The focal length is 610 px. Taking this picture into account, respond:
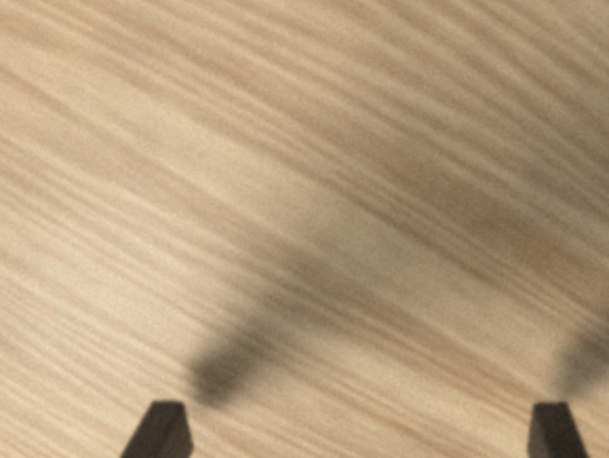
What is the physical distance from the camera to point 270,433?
143 mm

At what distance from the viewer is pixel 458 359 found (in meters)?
0.132

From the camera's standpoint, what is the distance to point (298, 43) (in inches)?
4.60

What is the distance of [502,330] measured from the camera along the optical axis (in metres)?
0.129

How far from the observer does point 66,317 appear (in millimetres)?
141

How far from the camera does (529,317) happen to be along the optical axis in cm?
12.7

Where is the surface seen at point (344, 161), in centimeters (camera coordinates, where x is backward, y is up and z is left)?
(-12.2, 1.4, -0.8)

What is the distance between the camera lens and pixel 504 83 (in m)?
0.114

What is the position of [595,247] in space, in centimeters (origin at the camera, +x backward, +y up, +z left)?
(-12.1, -0.3, -6.3)

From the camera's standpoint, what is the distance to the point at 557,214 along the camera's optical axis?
0.120 metres

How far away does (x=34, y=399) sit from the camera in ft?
0.490

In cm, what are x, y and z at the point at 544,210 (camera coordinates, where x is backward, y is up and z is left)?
(-12.0, 0.5, -5.0)
